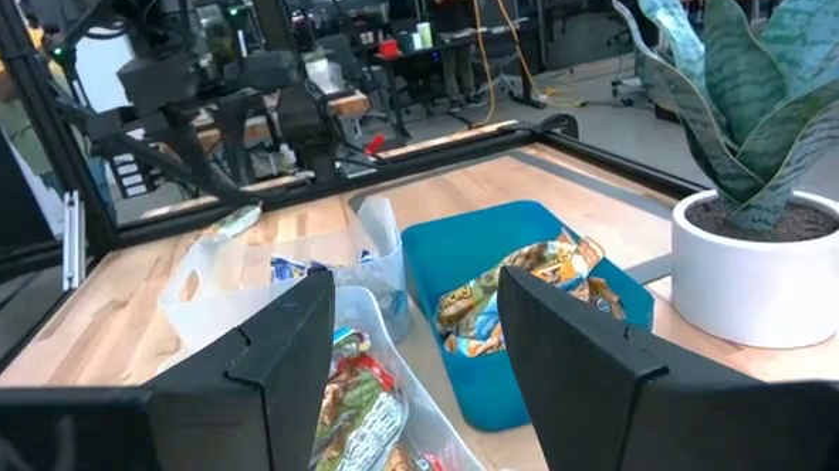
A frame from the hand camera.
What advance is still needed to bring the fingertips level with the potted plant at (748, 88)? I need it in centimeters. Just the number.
18
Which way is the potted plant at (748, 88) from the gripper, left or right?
right
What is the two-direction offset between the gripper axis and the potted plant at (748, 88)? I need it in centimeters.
20 right, 3 up
